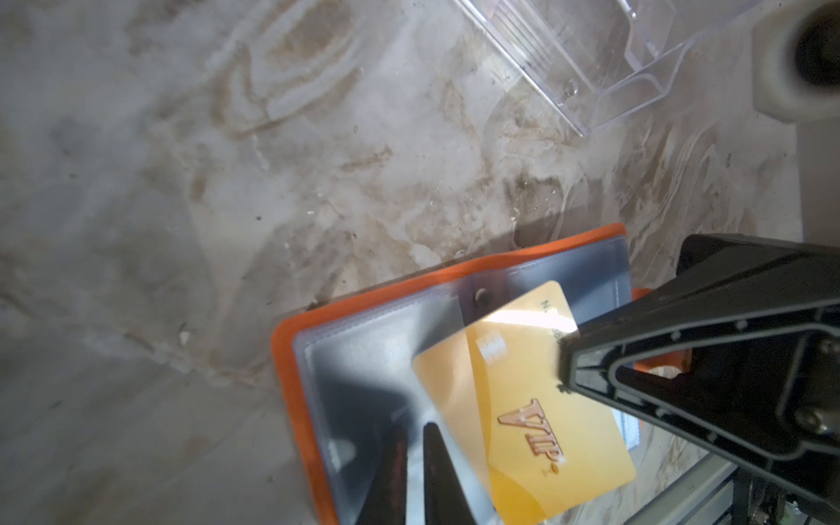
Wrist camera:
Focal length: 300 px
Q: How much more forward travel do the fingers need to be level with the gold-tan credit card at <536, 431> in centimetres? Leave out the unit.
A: 1.1
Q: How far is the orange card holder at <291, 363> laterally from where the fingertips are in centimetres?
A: left by 3.6
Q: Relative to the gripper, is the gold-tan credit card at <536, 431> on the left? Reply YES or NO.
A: NO
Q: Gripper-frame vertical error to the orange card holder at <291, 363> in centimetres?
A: up by 2.6
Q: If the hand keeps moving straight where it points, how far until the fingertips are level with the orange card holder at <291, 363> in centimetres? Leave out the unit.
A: 0.8
